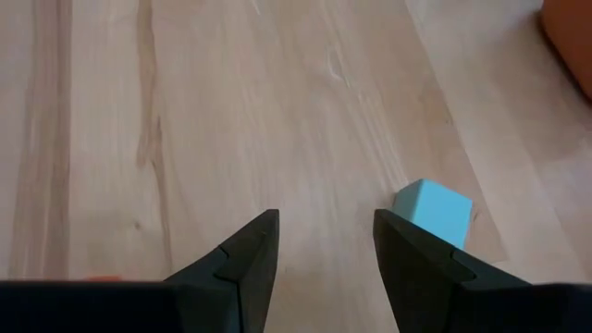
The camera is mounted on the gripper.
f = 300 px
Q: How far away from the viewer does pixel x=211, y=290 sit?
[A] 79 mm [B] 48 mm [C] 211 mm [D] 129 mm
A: B
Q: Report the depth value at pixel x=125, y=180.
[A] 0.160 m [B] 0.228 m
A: A
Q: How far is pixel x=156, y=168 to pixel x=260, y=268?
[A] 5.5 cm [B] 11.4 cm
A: B
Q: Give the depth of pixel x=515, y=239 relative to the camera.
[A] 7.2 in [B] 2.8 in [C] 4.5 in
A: A
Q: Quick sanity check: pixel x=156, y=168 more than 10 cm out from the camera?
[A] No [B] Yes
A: B
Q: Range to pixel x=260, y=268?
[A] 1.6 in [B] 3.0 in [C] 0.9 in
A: B
